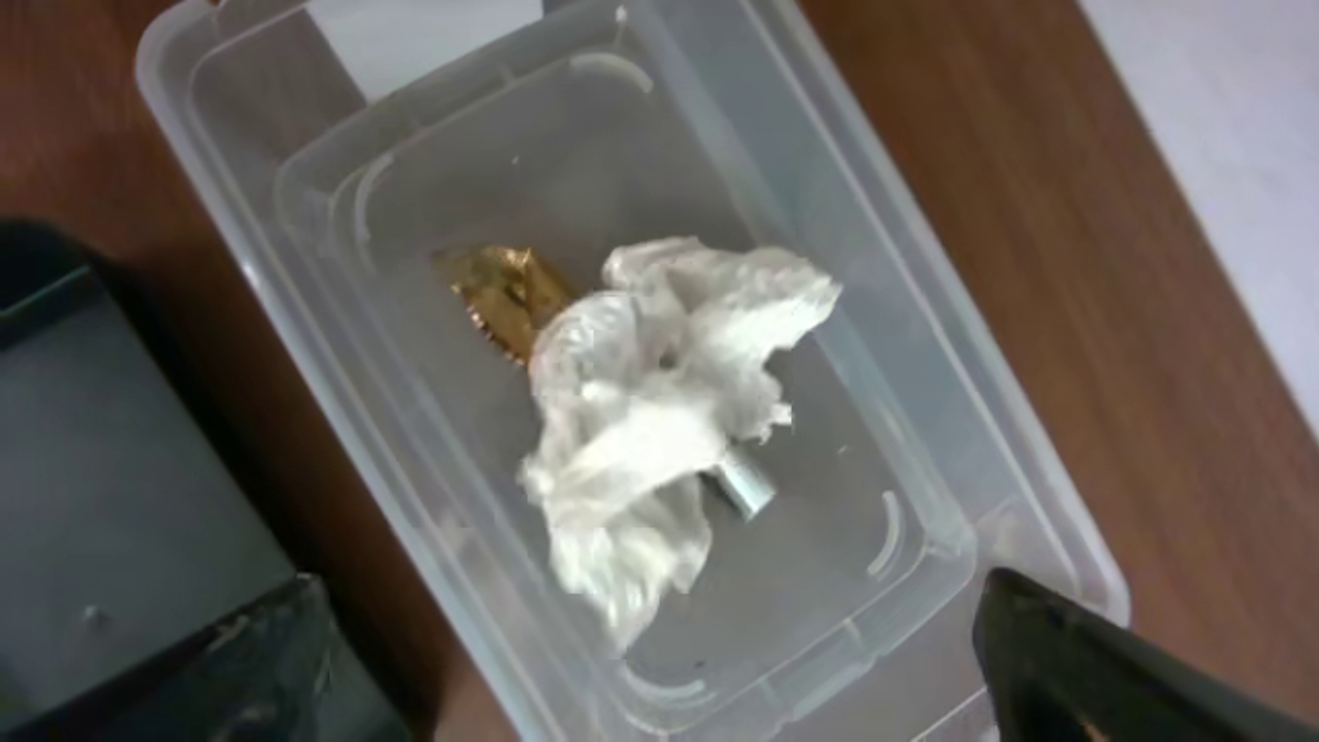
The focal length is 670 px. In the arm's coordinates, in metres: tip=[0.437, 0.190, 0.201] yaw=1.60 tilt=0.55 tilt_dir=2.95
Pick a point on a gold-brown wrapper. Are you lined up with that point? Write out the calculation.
Gold-brown wrapper: at (510, 287)
Where the gripper would land: (602, 492)
Error right in the image ≈ -0.040 m
Error up in the image ≈ 0.086 m
Image right, in the arm's axes = (cos(yaw), sin(yaw)) = (cos(1.60), sin(1.60)) = (-0.029, 1.000)
Image up, in the arm's axes = (-sin(yaw), cos(yaw)) = (-1.000, -0.029)
Move = error right × image right + error up × image up = -0.040 × (-0.029, 1.000) + 0.086 × (-1.000, -0.029) = (-0.085, -0.042) m
Goal = tip + move = (0.437, 0.190) + (-0.085, -0.042) = (0.352, 0.148) m
Length of the move = √((-0.085)² + (-0.042)²) = 0.095 m
Lined up (within 0.02 m)? 0.095 ≥ 0.02, so no
